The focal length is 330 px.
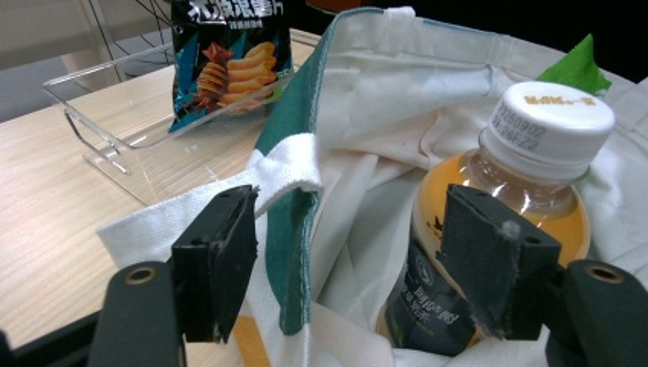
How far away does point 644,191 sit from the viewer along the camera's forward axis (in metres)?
0.200

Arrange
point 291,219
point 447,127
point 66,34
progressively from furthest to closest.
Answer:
point 66,34 → point 447,127 → point 291,219

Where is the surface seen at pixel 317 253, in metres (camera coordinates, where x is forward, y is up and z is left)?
(0.243, -0.051, 0.005)

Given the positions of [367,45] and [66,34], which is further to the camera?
[66,34]

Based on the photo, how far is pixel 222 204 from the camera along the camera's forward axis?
0.277 feet

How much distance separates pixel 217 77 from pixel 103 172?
0.143 metres

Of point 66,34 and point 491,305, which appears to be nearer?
point 491,305

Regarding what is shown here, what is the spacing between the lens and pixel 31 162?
32.5cm

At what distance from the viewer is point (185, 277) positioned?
0.217 ft

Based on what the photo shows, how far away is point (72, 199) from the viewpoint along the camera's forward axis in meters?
0.290

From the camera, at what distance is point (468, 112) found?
0.970 feet

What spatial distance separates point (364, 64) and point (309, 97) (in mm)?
116

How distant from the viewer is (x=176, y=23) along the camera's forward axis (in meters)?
0.295

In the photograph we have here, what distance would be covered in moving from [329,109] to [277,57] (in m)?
0.143

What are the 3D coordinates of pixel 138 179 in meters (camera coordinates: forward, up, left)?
(0.250, 0.003, 0.141)

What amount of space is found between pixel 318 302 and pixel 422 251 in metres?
0.112

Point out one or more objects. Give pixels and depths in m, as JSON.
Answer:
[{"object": "bottle", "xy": [535, 153], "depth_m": 0.093}]

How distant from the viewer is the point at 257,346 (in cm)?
16.1
